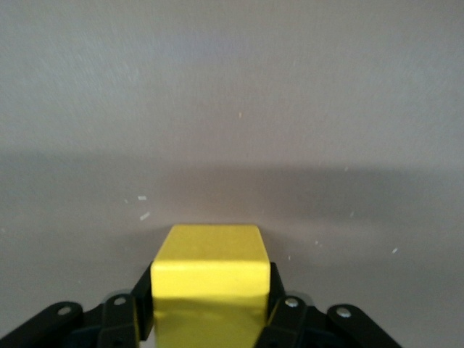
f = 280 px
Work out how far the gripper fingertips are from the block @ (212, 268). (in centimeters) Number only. 5.1
